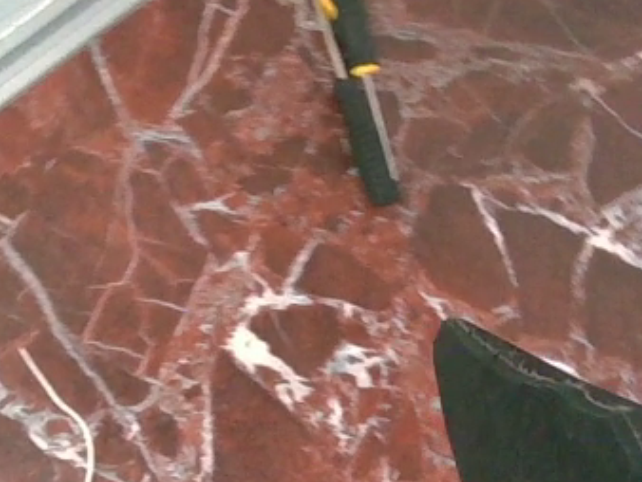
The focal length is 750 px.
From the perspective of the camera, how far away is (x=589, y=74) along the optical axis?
44.9 centimetres

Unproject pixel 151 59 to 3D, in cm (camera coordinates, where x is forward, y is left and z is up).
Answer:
(41.4, 9.7, 10.3)

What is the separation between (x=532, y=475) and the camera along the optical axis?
110 mm

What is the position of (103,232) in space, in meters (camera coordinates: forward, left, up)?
(0.393, 0.118, 0.005)

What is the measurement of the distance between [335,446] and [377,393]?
0.035 m

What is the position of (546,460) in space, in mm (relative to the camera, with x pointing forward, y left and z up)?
(105, -30, -30)

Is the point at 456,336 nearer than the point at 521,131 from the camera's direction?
Yes

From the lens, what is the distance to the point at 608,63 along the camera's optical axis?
452 mm

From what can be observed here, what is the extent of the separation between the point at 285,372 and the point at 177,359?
0.058m

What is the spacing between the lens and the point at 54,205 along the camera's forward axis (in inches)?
15.43

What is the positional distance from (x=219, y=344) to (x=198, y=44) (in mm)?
170

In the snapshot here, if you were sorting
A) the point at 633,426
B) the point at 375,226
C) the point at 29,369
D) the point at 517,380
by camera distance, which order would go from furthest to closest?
1. the point at 375,226
2. the point at 29,369
3. the point at 517,380
4. the point at 633,426

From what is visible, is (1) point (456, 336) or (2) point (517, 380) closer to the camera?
(2) point (517, 380)

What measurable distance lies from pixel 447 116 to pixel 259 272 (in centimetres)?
13.9

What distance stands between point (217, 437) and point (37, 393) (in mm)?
98

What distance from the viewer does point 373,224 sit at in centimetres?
41.6

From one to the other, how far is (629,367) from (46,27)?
373 mm

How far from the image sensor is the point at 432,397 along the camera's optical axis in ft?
1.325

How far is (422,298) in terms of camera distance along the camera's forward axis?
41.3cm

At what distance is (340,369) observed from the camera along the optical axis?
400 mm

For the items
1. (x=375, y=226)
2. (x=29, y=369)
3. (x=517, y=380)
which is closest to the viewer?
(x=517, y=380)

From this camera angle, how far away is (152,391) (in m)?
0.383
